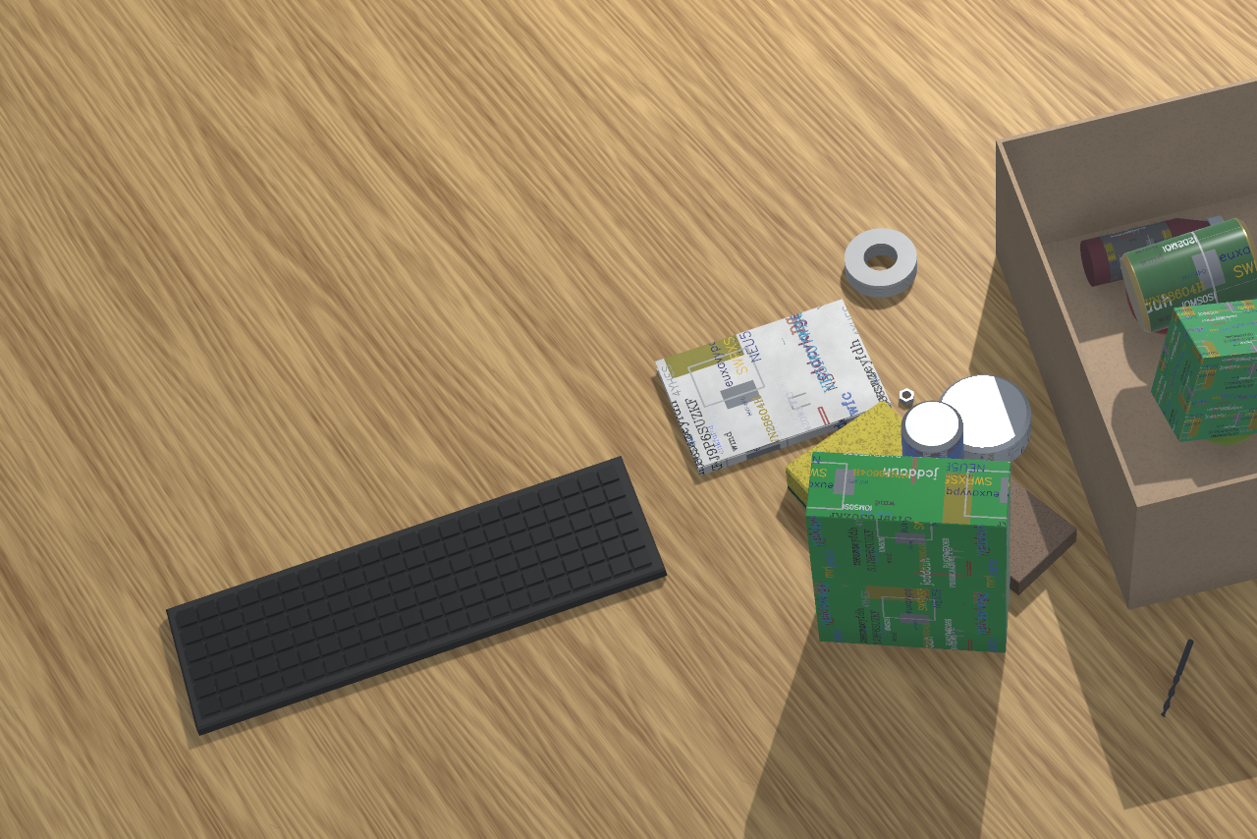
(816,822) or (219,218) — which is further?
(219,218)

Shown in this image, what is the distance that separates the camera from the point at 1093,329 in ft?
7.935

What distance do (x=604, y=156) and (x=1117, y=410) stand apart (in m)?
0.580

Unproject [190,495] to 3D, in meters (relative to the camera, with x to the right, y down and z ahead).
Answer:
(-0.408, 0.071, 2.437)

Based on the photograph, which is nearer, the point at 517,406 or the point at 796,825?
the point at 796,825

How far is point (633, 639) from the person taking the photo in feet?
7.541

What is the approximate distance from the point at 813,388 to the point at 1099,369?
0.261 meters

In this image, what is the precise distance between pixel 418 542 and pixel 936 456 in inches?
18.80

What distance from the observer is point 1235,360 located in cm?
217.0

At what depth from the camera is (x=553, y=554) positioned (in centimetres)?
233.6

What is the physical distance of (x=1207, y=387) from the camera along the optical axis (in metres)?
2.185

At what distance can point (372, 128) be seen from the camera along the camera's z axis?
8.726 feet

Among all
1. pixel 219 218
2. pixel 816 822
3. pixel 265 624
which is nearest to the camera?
pixel 816 822

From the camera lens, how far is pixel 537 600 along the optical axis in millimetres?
2311

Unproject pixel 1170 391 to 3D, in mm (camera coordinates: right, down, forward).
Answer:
(461, -24, 2229)

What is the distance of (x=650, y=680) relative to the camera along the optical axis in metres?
2.274

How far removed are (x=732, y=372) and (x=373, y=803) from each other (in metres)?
0.521

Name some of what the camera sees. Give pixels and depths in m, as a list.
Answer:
- book [771, 386]: 2.413 m
- can [1190, 272]: 2.272 m
